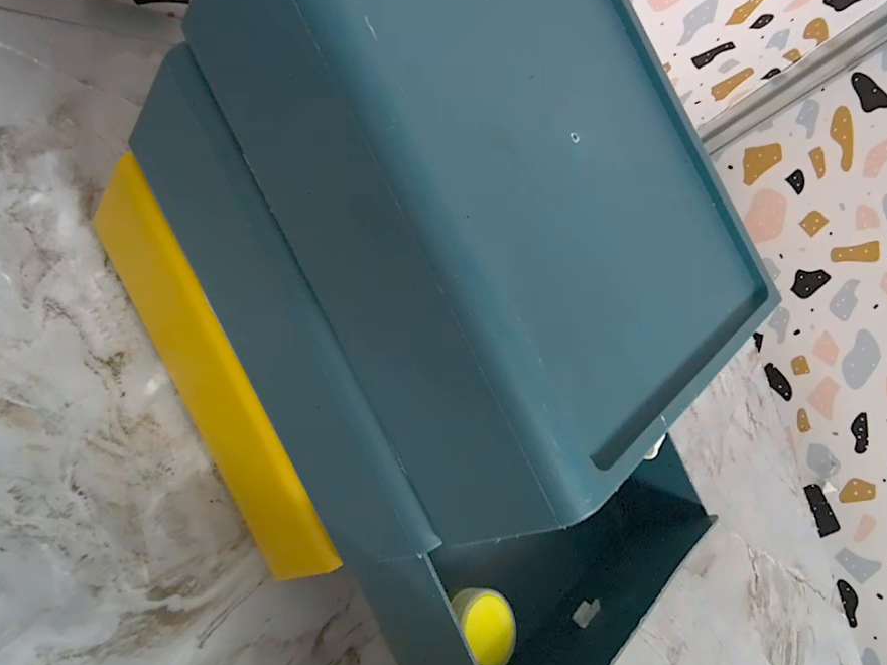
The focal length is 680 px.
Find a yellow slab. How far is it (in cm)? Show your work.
Pixel: (209, 360)
Opposite edges: (110, 184), (311, 576)
Size in pixels = √((311 − 110)² + (576 − 184)²) = 441 px
Actual size ≈ 19.3 cm
Depth = focal length × actual size ÷ size in pixels = 680 × 19.3 ÷ 441 = 29.8 cm
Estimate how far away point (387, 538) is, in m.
0.26
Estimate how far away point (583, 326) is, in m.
0.23
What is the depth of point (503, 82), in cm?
23.7
